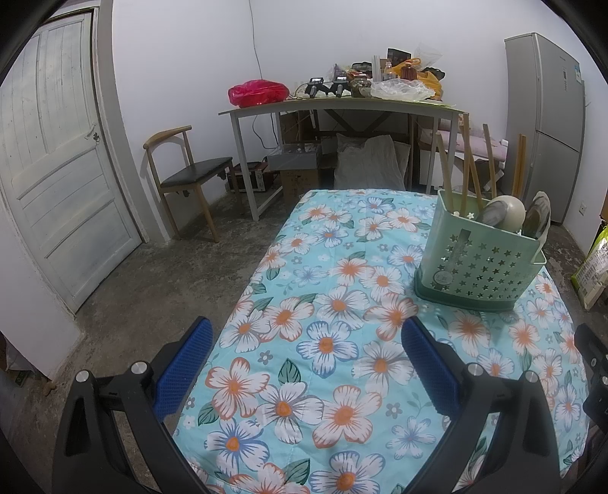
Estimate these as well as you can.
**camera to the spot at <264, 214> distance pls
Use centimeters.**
approx. 153.7 cm

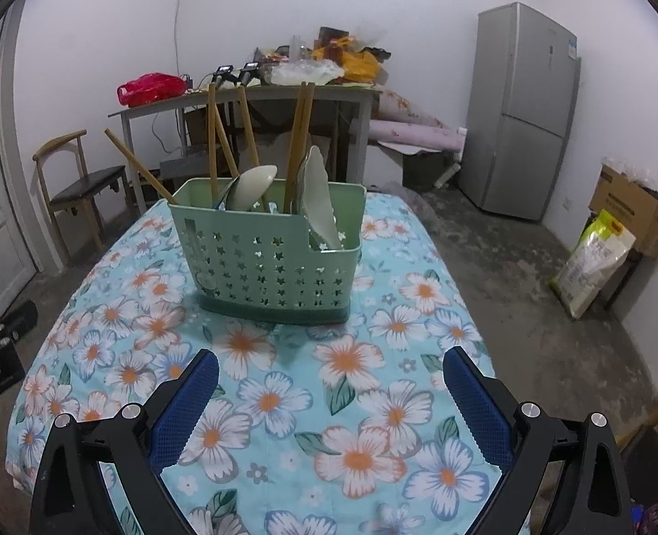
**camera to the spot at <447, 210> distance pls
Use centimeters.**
approx. 173.2 cm

